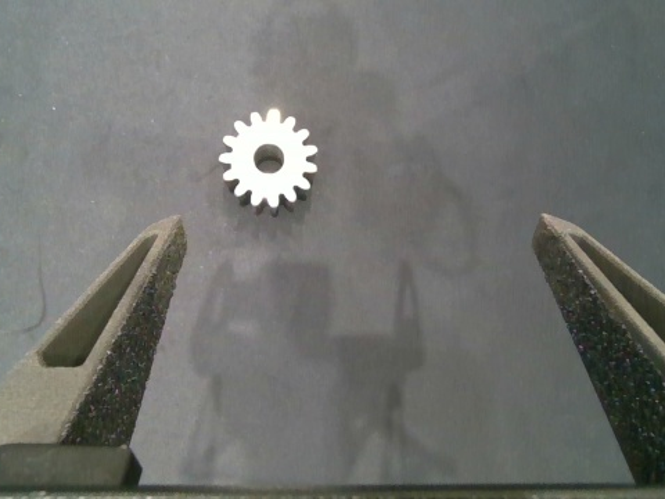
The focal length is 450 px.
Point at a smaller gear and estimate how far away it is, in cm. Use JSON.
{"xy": [266, 182], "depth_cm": 23.2}
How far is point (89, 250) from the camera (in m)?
0.25
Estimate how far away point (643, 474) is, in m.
0.08
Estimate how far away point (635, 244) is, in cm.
28.4
